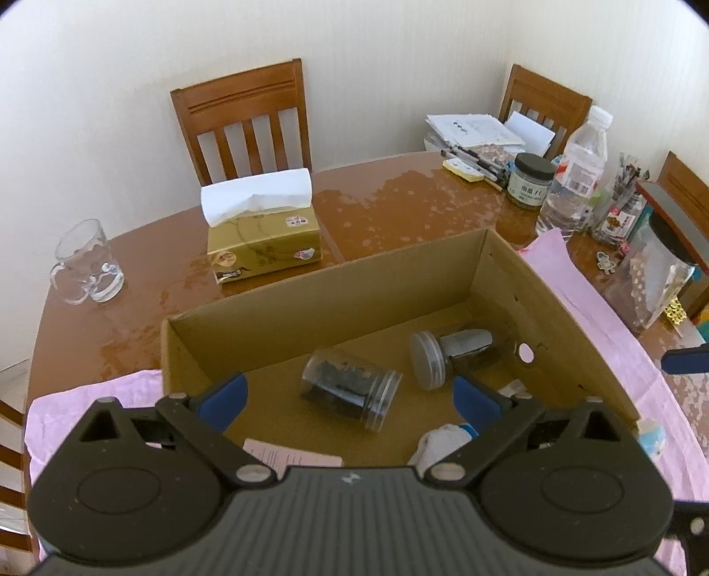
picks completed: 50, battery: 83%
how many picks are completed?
50 picks are completed.
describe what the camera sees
A black gripper with blue fingertips is over an open cardboard box holding clear jars and other small items, on a brown table with a glass mug, tissues, a plastic bottle and wooden chairs around it.
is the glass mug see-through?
Yes, it's clear
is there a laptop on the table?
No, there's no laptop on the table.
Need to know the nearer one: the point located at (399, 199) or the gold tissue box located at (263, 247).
gold tissue box
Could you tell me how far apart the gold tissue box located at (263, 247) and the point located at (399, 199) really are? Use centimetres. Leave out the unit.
24.2
